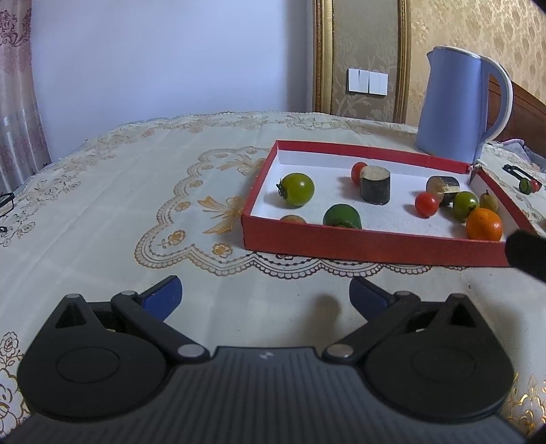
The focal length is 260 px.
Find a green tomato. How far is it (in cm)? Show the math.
Pixel: (296, 188)
Edge pixels: (284, 177), (309, 200)
Size in the image = sqrt((309 - 284)^2 + (200 - 177)^2) = 34 px
True size ≈ 3.3 cm
Distance from the camera = focal length * true size / size in the image = 260 * 3.3 / 34 = 25.2 cm
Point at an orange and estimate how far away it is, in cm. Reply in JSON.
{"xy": [484, 224], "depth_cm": 17.9}
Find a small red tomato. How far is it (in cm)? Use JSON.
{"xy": [427, 205], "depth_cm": 22.7}
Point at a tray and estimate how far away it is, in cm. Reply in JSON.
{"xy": [393, 235], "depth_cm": 16.7}
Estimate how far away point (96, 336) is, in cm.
5.7
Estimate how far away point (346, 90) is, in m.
0.816
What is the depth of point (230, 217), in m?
0.240
